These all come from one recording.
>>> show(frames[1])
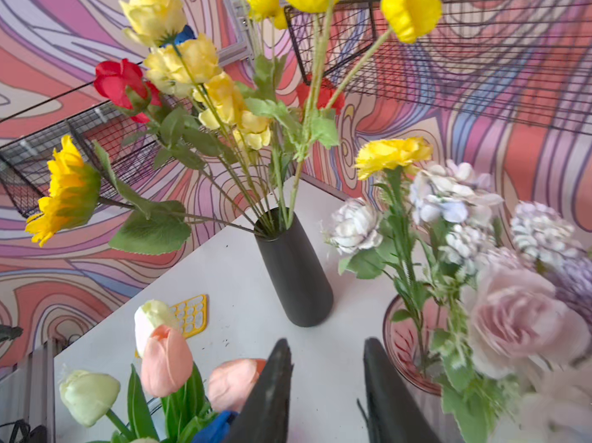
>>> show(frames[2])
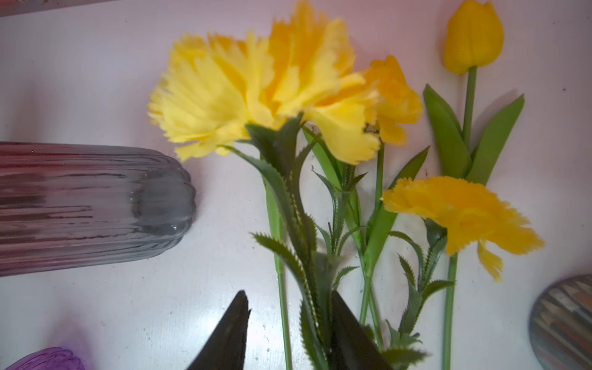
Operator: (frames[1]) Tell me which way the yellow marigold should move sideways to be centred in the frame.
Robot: Right
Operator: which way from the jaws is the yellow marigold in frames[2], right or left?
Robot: Right
